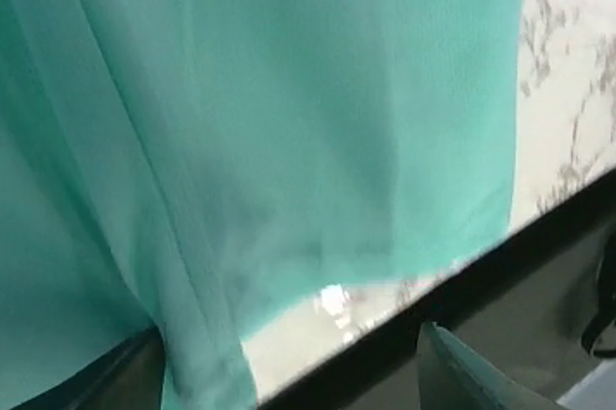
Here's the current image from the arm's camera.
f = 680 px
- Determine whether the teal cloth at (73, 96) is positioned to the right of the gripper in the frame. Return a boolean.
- false
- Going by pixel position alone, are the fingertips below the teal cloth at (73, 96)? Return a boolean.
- True.
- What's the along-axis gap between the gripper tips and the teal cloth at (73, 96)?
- About 1.2cm along the axis.
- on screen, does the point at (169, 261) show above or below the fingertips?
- The point at (169, 261) appears above the fingertips in the picture.
